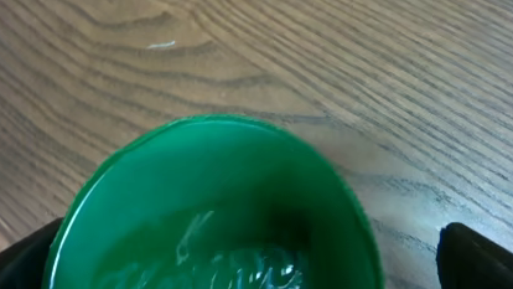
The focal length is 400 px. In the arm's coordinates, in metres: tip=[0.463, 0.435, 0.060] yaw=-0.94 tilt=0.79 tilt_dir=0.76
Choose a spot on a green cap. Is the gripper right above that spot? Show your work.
Green cap: at (214, 231)
Spot straight below the gripper: (269, 242)
Gap right in the image ≈ -0.008 m
Gap up in the image ≈ 0.002 m
Image right, in the arm's axes = (cos(yaw), sin(yaw)) = (cos(-0.94), sin(-0.94)) = (0.590, -0.808)
Image up, in the arm's axes = (-sin(yaw), cos(yaw)) = (0.808, 0.590)
Move = gap right × image right + gap up × image up = -0.008 × (0.590, -0.808) + 0.002 × (0.808, 0.590) = (-0.003, 0.008) m
Goal = tip + move = (0.463, 0.435) + (-0.003, 0.008) = (0.460, 0.443) m
Length of the move = √((-0.003)² + 0.008²) = 0.009 m
Lined up (within 0.02 m)? 0.009 < 0.02, so yes
